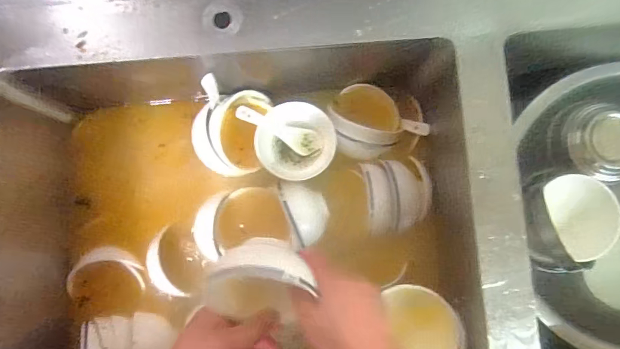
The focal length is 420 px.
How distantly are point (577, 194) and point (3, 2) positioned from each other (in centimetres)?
72.5

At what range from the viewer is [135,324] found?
549 millimetres

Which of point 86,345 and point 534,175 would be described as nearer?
point 86,345

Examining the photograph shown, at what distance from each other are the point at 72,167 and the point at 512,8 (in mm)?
599

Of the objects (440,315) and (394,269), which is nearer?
(440,315)

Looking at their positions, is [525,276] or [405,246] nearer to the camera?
[525,276]

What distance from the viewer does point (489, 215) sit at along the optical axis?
1.423 ft

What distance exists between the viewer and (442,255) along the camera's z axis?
0.555 metres

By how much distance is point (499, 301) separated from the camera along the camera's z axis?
42.2 cm

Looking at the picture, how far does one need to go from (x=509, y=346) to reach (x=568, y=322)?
0.188 m

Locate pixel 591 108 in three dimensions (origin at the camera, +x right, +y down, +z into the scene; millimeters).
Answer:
(377, -88, 571)

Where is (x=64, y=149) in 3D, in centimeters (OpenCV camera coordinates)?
(-33.8, -3.4, 56.8)

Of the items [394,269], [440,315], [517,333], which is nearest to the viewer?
[517,333]

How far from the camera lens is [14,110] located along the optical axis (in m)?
0.488

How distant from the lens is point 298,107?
60.6 centimetres

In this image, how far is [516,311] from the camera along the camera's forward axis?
0.422 metres

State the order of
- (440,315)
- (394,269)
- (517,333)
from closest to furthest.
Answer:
1. (517,333)
2. (440,315)
3. (394,269)

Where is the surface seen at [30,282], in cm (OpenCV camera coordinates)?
(-33.1, 12.8, 48.1)

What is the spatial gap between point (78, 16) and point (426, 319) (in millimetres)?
525

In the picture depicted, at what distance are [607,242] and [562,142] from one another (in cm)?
14.1

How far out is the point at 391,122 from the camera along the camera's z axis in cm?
59.9

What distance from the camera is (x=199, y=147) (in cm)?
57.1

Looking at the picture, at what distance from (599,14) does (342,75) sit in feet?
1.004
